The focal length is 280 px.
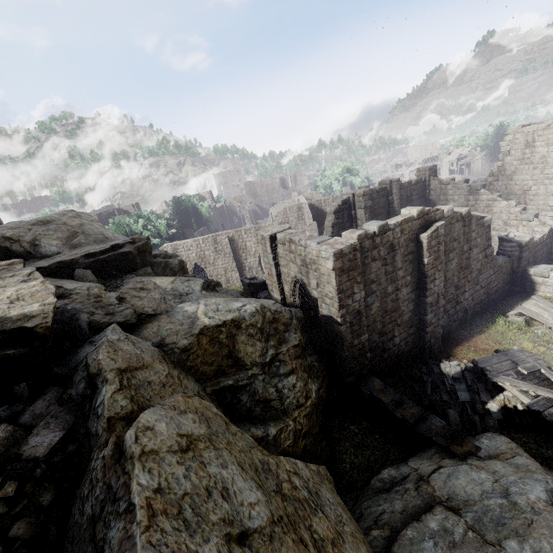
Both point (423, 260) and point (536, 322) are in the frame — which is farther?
point (536, 322)

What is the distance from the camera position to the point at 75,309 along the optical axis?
7883 millimetres

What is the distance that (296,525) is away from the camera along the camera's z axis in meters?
4.26

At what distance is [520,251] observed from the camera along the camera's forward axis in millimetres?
17000

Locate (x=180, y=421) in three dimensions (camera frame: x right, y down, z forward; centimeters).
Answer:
(-136, 205, 391)

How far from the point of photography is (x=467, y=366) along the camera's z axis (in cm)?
1208

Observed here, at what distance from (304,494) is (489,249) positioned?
16428 millimetres

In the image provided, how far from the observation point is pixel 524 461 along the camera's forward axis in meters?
7.64

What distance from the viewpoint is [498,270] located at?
1664 centimetres

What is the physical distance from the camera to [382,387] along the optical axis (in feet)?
36.5

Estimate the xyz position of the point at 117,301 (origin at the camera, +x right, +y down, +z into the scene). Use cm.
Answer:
(-477, 74, 827)

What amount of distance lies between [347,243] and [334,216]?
12.2 metres

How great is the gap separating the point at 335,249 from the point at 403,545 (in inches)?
311

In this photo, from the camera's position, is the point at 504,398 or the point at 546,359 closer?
the point at 504,398

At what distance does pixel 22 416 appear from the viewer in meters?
4.45

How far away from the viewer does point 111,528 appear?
2637mm

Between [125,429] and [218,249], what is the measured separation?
94.7 ft

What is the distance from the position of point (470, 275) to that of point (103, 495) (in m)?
17.6

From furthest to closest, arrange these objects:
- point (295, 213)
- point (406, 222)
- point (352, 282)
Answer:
point (295, 213) > point (406, 222) > point (352, 282)

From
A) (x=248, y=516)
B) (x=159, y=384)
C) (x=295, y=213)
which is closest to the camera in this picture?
(x=248, y=516)

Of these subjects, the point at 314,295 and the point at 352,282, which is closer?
the point at 352,282

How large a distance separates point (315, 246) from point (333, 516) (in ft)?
25.2

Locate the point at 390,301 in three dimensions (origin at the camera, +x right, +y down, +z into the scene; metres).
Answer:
(5.07, 1.09, 12.25)
